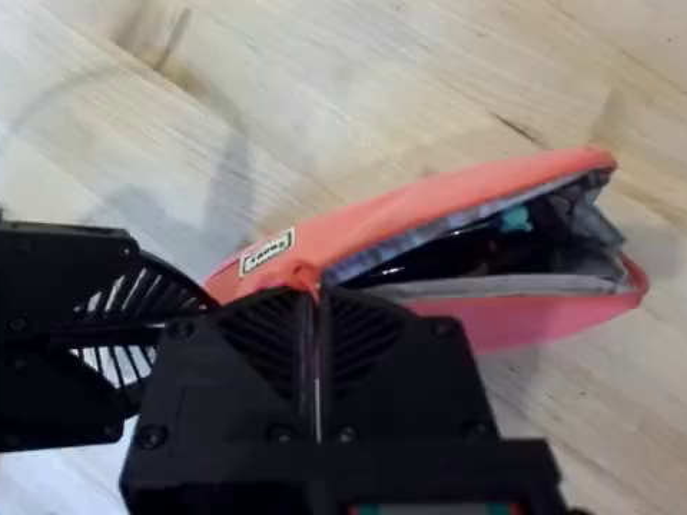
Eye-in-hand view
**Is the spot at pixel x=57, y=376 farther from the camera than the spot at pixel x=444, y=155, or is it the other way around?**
the spot at pixel x=444, y=155

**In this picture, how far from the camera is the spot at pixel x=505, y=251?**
10.9 inches

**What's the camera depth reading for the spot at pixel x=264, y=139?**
12.8 inches

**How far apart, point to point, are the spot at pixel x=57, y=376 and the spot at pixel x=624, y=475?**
11.6 inches

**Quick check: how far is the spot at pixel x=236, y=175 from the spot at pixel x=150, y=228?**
2.7 inches

